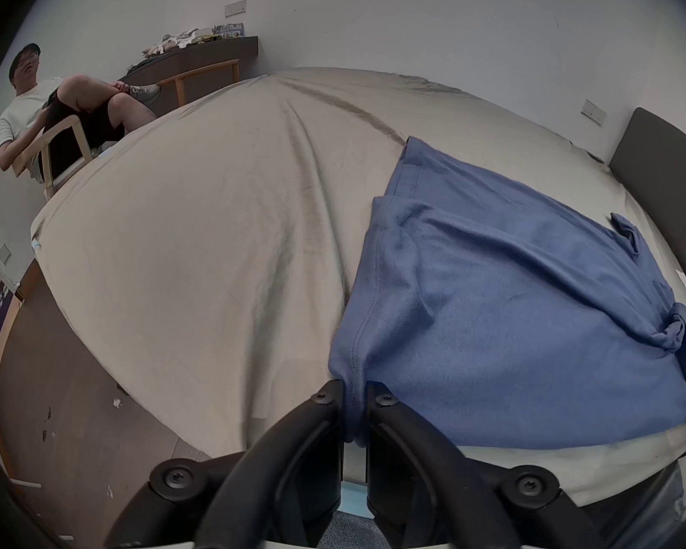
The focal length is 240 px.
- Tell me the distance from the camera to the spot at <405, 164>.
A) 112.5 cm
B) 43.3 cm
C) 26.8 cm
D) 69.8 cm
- C
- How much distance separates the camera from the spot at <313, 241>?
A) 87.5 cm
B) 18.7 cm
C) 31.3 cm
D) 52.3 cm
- B
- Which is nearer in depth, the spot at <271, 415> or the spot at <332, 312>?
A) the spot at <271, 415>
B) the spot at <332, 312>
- A
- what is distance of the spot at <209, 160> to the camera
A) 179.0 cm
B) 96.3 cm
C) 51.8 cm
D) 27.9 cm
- D
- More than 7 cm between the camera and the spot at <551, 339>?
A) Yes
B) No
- A
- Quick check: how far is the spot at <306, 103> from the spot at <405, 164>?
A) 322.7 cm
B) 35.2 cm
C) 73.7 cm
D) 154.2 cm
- B
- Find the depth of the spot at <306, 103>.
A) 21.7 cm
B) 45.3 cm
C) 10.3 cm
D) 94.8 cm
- B
